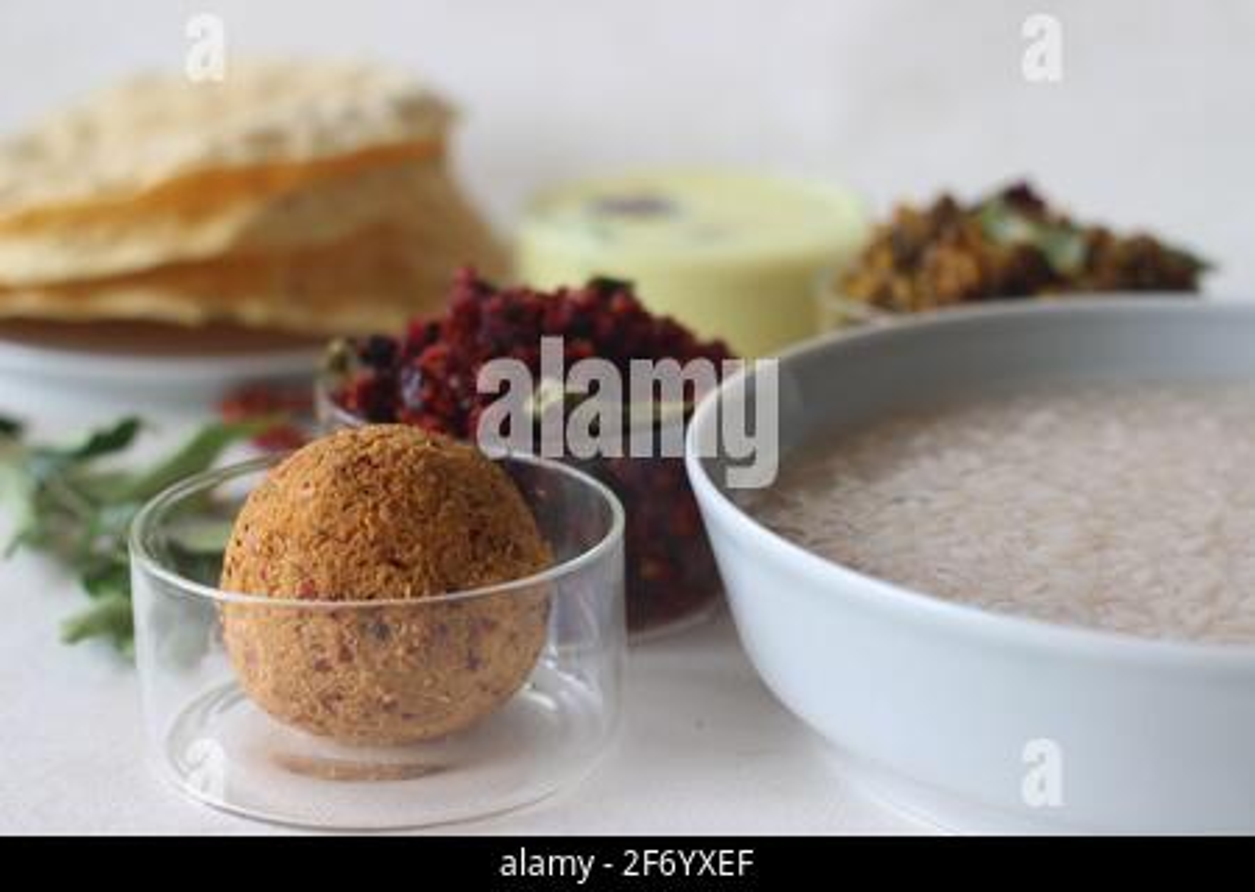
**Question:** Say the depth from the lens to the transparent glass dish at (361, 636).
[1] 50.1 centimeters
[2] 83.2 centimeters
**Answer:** 1

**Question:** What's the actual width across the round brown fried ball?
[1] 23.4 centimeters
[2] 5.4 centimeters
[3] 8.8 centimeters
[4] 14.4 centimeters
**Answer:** 2

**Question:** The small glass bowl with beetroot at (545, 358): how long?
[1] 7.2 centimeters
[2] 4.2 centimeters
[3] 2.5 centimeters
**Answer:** 1

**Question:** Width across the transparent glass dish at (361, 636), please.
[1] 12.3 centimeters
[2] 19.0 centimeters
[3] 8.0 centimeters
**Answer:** 3

